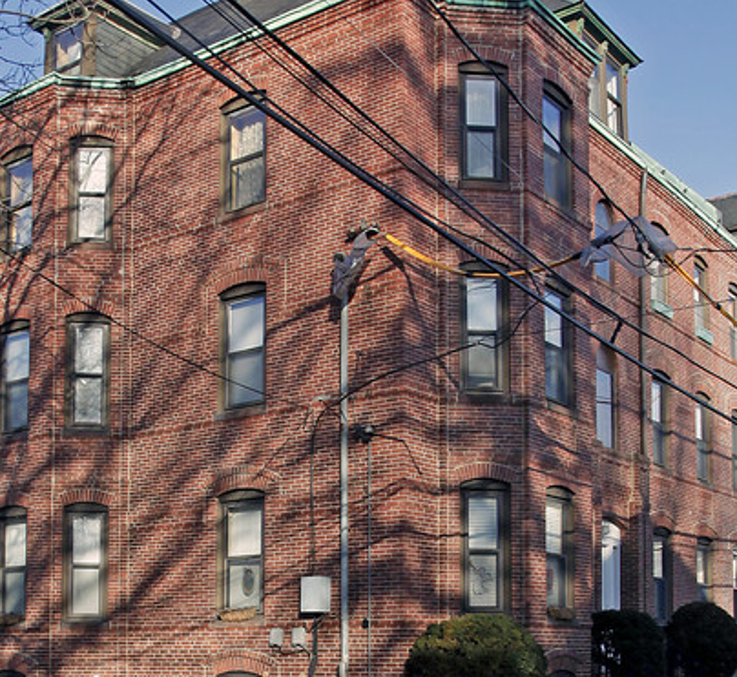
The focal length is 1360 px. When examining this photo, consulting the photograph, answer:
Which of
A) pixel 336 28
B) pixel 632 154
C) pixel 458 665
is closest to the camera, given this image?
pixel 458 665

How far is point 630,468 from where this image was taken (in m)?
24.3

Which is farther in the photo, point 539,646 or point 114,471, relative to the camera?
point 114,471

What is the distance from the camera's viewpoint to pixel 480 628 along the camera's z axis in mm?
17761

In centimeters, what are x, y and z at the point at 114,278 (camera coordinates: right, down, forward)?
(-438, -104, 2345)

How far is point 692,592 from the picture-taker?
2725cm

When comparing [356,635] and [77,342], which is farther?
[77,342]

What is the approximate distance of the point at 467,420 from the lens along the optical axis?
1964cm

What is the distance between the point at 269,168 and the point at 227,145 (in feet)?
4.17

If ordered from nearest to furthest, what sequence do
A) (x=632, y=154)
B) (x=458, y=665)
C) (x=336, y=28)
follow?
(x=458, y=665)
(x=336, y=28)
(x=632, y=154)

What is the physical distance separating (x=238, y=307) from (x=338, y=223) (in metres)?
2.57

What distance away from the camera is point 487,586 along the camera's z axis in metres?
19.6

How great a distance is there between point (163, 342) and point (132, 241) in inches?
84.1

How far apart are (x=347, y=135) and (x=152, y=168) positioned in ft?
15.2

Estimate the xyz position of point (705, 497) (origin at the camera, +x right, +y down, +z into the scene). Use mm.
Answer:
(7008, 3299, 28499)

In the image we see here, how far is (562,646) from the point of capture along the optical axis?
20.3m

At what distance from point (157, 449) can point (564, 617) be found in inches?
277

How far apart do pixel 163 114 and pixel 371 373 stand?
6909mm

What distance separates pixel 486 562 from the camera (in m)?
19.7

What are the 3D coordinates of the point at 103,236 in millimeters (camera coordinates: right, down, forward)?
(-4628, -1784, 23725)

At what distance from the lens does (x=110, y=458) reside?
75.0 ft

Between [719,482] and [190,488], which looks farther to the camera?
[719,482]

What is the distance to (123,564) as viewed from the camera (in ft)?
73.7
